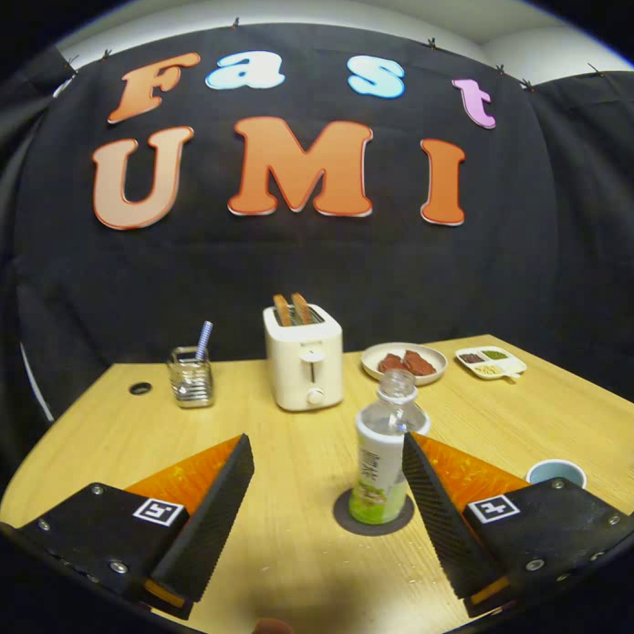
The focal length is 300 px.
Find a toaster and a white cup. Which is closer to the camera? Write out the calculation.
Toaster: at (303, 345), depth ≈ 46.7 cm
White cup: at (554, 468), depth ≈ 22.9 cm
Comparison: 22.9 < 46.7
Answer: white cup
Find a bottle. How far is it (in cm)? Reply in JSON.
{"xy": [391, 416], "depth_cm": 20.3}
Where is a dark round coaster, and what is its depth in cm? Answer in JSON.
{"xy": [368, 530], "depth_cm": 25.6}
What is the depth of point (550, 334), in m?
1.10
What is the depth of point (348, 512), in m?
0.29
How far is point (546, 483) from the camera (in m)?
0.06
